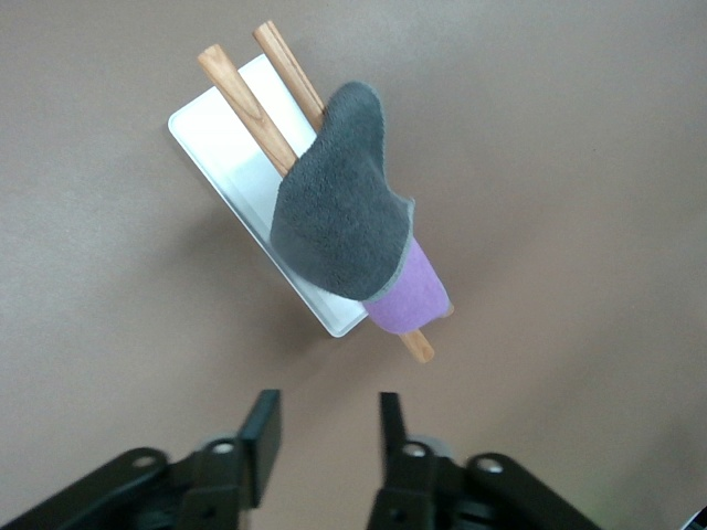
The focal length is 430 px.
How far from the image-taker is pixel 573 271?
516 mm

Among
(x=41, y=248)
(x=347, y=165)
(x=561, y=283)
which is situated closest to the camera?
(x=347, y=165)

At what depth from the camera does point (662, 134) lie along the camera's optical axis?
1.742 feet

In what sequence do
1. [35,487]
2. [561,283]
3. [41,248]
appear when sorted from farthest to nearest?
1. [561,283]
2. [35,487]
3. [41,248]

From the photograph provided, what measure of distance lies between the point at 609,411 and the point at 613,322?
13.0cm

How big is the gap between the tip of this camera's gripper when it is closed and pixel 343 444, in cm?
30.1

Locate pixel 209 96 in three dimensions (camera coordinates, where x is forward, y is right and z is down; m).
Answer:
(0.335, -0.116, -0.136)

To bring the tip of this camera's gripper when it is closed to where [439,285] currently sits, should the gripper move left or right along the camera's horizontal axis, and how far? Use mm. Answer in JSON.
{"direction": "right", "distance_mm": 70}

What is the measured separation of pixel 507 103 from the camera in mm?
443

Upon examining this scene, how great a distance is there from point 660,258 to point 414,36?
44.3 centimetres

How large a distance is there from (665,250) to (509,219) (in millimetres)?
269

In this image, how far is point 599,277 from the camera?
1.753 feet

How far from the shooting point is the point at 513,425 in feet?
1.720

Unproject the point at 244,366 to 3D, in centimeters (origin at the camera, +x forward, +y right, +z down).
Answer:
(38.9, -10.2, 8.8)

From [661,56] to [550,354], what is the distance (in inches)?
15.02

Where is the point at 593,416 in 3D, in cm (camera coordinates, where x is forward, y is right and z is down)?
(57.6, 32.1, 20.0)

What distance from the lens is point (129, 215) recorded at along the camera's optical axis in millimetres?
335

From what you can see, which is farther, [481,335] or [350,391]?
[481,335]

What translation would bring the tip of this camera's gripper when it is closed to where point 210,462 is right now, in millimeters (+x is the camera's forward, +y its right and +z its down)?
(-52, -28, -12)

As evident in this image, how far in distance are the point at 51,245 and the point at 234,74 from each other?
0.680 feet

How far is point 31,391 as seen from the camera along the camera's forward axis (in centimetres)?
33.0

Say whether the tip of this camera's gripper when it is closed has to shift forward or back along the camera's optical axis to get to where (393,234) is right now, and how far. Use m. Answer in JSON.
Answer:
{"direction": "forward", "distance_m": 0.120}

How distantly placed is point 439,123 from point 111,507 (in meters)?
0.403

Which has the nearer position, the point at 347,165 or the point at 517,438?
the point at 347,165

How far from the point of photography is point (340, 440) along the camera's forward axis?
43.9 cm

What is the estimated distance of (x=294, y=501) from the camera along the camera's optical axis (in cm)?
43.1

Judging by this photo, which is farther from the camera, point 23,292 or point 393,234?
point 23,292
